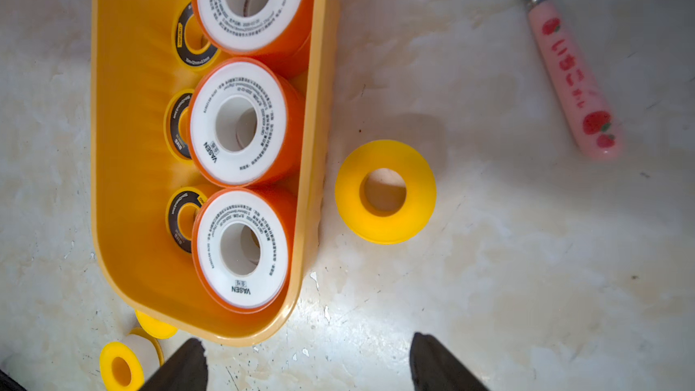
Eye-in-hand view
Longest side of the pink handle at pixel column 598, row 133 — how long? ~8.3 centimeters
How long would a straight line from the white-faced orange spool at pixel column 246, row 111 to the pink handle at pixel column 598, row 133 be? ~19.1 centimeters
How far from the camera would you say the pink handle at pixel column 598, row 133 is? ~13.6 centimeters
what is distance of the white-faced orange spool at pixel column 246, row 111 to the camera ~17.6 centimeters
